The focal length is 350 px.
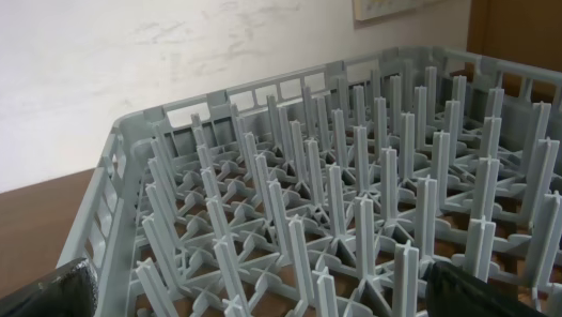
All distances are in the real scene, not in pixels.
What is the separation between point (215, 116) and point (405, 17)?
402 mm

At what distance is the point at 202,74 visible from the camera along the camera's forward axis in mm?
578

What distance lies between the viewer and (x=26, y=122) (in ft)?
1.722

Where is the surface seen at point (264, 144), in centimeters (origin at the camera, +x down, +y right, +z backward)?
(-2.2, -2.6, -52.4)

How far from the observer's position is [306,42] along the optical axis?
609 millimetres

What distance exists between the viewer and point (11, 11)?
0.457m

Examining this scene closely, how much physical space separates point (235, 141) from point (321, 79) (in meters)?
0.158

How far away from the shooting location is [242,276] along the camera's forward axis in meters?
0.321

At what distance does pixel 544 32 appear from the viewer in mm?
564

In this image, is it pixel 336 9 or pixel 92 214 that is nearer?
pixel 92 214

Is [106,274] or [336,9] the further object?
[336,9]

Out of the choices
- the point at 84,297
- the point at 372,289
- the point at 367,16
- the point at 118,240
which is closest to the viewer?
the point at 84,297

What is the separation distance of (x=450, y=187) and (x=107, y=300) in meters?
0.355

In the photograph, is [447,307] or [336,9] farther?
[336,9]

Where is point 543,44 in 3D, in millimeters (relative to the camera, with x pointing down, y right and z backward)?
(-182, 416, -571)

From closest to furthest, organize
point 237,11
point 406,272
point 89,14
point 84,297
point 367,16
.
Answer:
point 84,297, point 406,272, point 89,14, point 237,11, point 367,16

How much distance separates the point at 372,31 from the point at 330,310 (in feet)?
1.778

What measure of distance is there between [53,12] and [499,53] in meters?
0.751

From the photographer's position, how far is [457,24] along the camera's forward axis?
68.3 cm

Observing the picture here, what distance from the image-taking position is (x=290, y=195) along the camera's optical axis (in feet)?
1.362

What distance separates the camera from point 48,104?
0.524 meters

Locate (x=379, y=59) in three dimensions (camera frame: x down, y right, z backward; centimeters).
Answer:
(-15.0, 14.9, -53.1)

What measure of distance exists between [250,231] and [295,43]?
36.9 cm
